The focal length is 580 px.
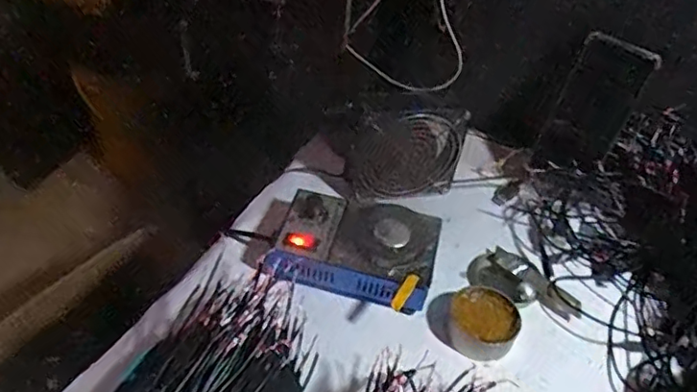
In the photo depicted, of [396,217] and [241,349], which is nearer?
[241,349]

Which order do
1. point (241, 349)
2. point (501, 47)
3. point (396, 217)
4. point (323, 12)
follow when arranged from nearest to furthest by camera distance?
point (241, 349), point (396, 217), point (501, 47), point (323, 12)

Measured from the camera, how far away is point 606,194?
64.4cm

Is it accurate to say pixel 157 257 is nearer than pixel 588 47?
No

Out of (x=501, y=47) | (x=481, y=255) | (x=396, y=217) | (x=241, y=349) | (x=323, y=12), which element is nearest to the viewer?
(x=241, y=349)

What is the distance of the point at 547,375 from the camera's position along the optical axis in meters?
0.51

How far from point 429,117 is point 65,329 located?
57.9cm

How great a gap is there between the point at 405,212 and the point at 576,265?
0.20m

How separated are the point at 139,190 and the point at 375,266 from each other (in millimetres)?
424

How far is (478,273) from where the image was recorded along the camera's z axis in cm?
59.2

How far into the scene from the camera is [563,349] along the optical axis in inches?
21.00

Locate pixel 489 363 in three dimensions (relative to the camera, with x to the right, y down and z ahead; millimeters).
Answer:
(124, 147, 510)

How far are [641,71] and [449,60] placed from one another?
0.21m

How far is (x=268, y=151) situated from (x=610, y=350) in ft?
1.85

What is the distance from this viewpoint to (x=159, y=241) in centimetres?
85.8

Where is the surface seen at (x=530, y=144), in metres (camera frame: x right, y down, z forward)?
(0.213, -0.060, 0.681)

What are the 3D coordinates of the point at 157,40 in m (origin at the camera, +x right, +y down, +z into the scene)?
(-0.241, -0.196, 0.734)

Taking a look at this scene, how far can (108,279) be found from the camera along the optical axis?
824 mm

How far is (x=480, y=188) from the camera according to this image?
2.226 ft

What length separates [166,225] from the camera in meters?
0.85

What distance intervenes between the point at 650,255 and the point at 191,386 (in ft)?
1.61

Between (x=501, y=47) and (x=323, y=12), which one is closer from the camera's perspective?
(x=501, y=47)

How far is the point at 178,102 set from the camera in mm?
778
